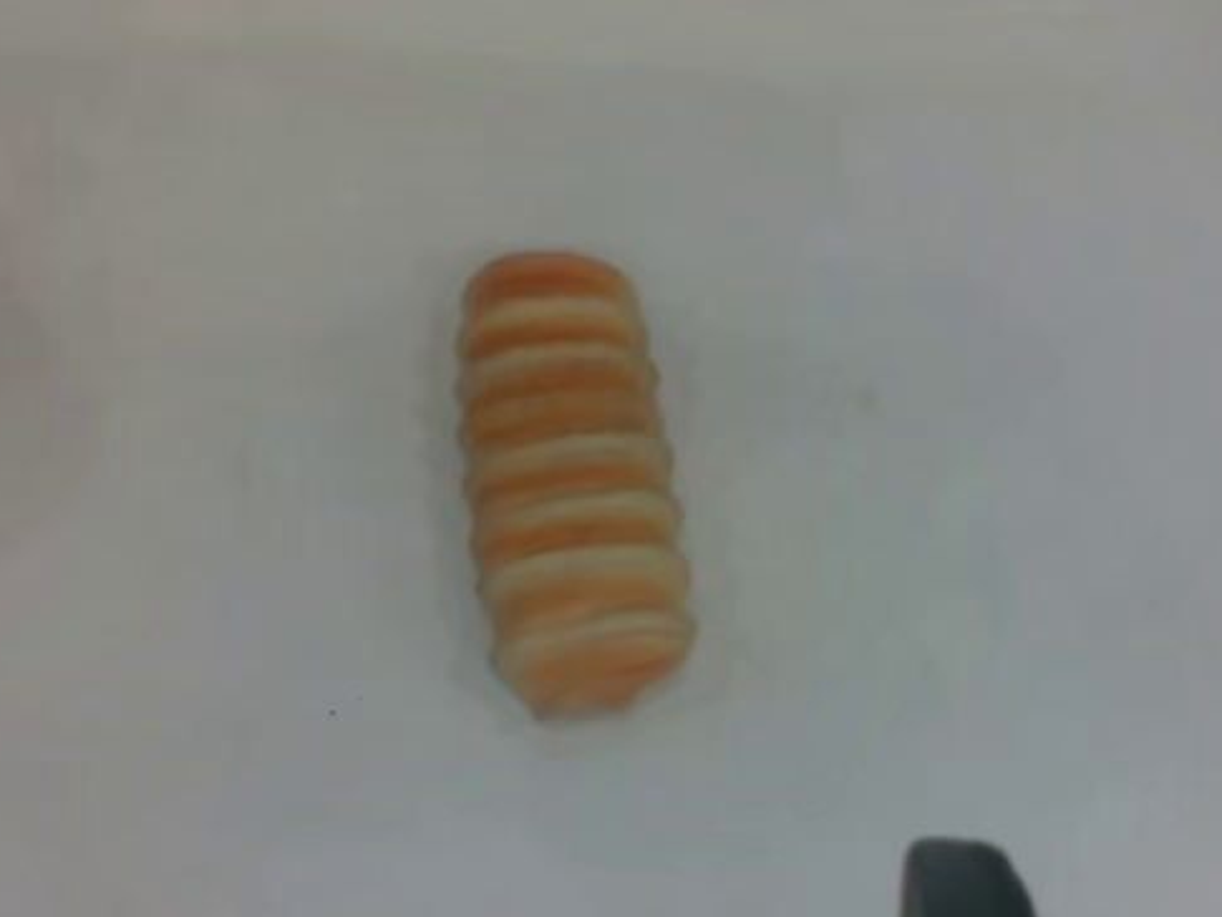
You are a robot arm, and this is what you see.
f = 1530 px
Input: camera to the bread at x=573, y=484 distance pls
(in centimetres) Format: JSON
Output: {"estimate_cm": 44.2}
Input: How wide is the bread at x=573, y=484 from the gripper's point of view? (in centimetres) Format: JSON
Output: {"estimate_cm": 6.2}
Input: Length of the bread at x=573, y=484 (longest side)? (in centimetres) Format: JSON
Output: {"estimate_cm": 14.2}
